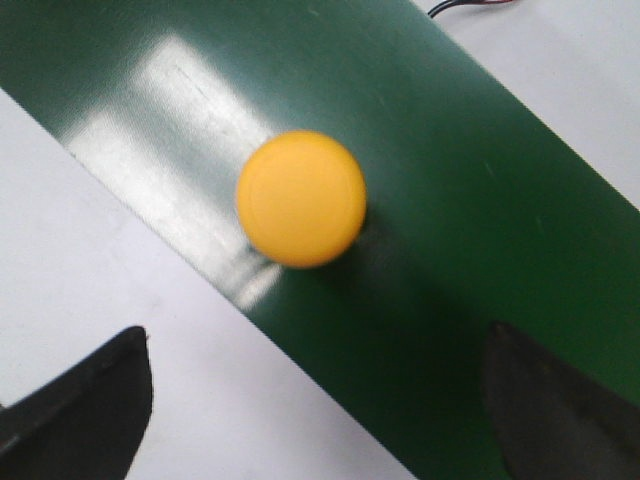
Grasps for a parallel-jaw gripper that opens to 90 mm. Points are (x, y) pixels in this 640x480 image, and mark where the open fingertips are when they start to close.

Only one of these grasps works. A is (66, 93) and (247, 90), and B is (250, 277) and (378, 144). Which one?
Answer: B

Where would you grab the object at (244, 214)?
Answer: [[250, 279], [363, 128]]

